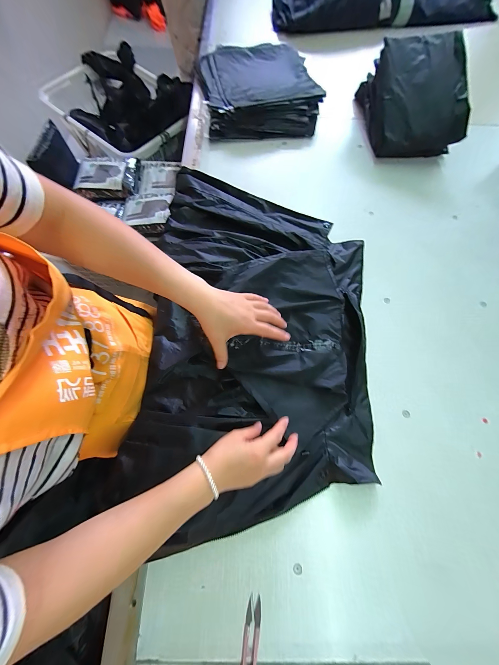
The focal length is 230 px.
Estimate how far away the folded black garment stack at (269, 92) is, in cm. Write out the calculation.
Opposite edges: (202, 91), (325, 92)
Actual span: about 36.9 cm
Span in pixels = sqrt((325 - 202)^2 + (92 - 91)^2) = 123 px
Depth = focal length * actual span / span in pixels = 230 * 36.9 / 123 = 69.0 cm
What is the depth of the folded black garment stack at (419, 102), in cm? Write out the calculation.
Opposite edges: (412, 36), (412, 157)
Actual span: about 33.8 cm
Span in pixels = 157 - 36 = 121 px
Depth = focal length * actual span / span in pixels = 230 * 33.8 / 121 = 64.2 cm
